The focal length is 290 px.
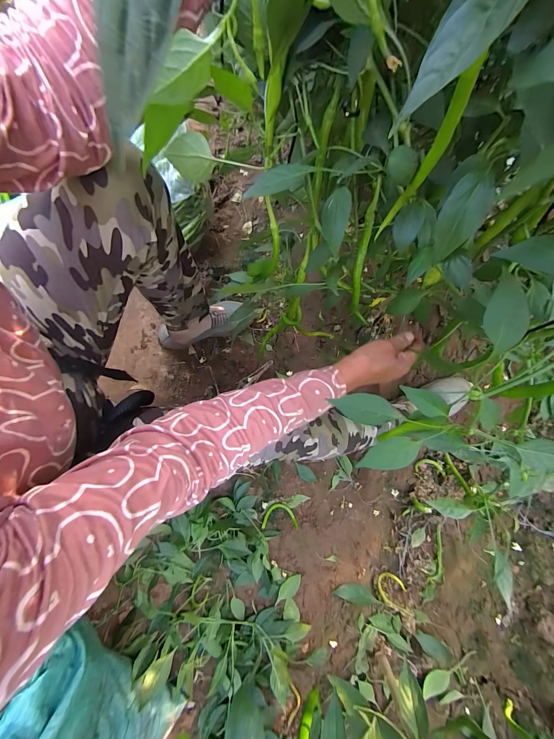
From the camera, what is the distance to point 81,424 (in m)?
0.366

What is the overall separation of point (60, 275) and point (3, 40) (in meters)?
0.192

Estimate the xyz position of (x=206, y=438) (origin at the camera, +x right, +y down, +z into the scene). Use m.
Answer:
(-0.073, 0.071, 0.304)

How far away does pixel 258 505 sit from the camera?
0.702 meters

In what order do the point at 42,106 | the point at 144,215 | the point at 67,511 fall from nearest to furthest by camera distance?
the point at 67,511 < the point at 42,106 < the point at 144,215

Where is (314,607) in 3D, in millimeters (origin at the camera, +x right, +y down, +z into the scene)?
(85, 531, 657)

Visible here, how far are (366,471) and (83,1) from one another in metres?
0.810

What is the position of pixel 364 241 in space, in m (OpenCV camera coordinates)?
(0.107, -0.156, 0.360)

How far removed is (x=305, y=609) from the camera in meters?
0.658

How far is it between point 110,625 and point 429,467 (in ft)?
2.482

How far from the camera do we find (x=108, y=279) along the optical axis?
14.52 inches

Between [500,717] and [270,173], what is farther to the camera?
[500,717]

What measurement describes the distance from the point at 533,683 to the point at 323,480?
21.70 inches

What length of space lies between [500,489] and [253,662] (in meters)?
0.650

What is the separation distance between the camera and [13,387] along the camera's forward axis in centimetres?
23.7

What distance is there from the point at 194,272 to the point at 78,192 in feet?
0.823

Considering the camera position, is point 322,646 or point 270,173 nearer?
point 270,173

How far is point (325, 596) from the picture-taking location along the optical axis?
2.171 ft

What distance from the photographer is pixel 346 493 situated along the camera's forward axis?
27.92 inches

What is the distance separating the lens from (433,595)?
64.7 cm

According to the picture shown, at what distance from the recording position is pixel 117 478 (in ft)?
0.718

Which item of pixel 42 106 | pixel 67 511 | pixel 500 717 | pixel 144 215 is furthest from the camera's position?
pixel 500 717

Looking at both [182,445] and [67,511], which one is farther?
[182,445]
